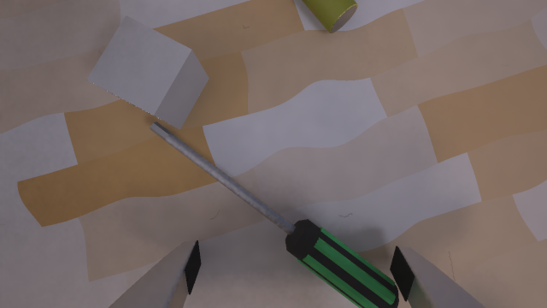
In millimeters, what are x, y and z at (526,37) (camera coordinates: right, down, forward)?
(142, -65, 146)

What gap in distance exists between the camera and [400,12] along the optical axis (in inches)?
5.73

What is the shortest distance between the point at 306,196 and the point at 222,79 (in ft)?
0.251

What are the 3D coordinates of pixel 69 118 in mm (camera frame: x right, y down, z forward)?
(-107, -19, 137)

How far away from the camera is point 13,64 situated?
13.9cm

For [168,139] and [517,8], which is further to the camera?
[517,8]

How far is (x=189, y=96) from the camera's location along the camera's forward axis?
12.8cm

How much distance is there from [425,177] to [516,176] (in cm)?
4.9

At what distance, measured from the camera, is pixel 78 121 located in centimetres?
13.7

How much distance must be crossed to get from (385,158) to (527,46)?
104mm

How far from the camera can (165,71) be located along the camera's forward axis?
0.107 meters

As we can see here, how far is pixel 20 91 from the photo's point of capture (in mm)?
137

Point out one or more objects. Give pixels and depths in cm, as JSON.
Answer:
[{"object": "cube", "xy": [150, 72], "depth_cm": 10.7}, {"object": "screwdriver", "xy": [308, 242], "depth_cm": 11.5}]

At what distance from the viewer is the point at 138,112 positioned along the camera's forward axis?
0.451 ft

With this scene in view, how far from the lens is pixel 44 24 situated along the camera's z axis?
0.141 meters

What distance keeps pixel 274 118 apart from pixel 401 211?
0.082 meters
